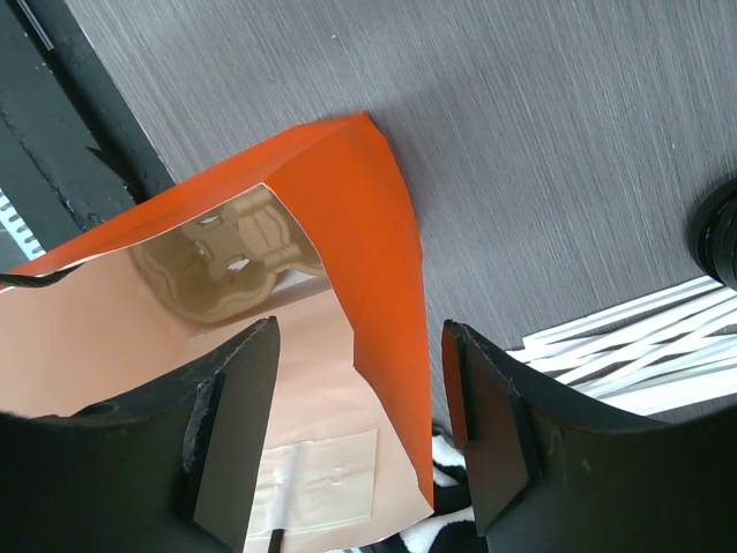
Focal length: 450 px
distance from camera to point [211, 221]	36.2 cm
distance from camera to point [607, 518]	5.6 cm
distance from camera to point [205, 228]	36.5 cm
distance from camera to point [675, 356]	39.1 cm
distance from camera to point [484, 99]	33.7 cm
